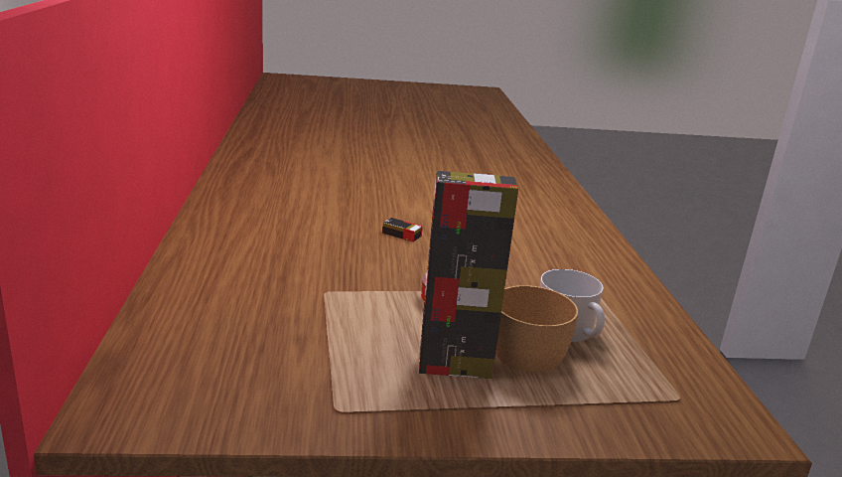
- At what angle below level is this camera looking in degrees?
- roughly 23 deg
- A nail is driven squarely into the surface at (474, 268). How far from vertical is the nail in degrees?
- roughly 90 deg
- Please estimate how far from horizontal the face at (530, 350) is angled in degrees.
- roughly 84 deg
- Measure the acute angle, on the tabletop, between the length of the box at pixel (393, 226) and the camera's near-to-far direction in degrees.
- roughly 64 deg
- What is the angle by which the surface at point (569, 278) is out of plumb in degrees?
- roughly 1 deg
